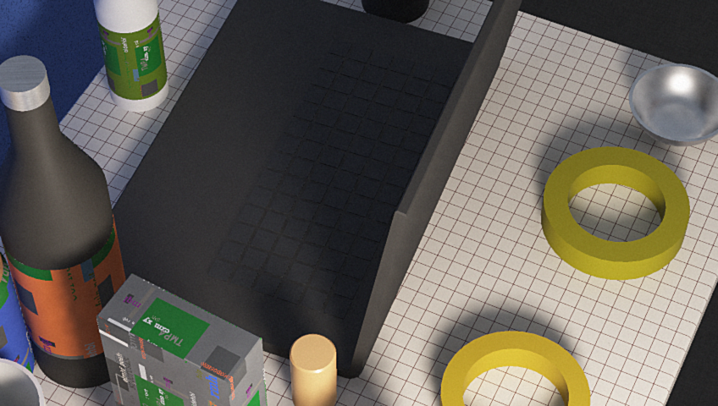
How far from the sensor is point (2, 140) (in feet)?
5.107

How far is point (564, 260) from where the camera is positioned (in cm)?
127.8

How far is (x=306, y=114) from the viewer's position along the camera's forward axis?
1352 mm

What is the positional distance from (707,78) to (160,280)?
0.479 m

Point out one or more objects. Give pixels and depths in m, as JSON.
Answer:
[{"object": "bottle", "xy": [56, 231], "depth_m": 1.059}, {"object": "laptop", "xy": [306, 168], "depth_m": 1.317}]

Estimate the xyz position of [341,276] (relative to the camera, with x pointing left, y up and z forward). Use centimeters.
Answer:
(1.3, -5.6, 125.5)

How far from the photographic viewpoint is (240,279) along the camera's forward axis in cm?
125.1

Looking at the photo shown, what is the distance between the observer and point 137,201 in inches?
51.11

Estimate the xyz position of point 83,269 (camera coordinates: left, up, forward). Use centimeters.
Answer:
(18.3, -4.4, 109.8)

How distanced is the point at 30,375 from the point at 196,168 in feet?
0.854

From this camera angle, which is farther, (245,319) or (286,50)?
(286,50)

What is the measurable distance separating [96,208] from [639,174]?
0.457 meters

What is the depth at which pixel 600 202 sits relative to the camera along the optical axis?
131.3cm

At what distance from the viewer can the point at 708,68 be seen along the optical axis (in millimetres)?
2495

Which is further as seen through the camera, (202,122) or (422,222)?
(202,122)

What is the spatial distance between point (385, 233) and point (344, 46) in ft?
0.654

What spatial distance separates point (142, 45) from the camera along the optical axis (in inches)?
51.63
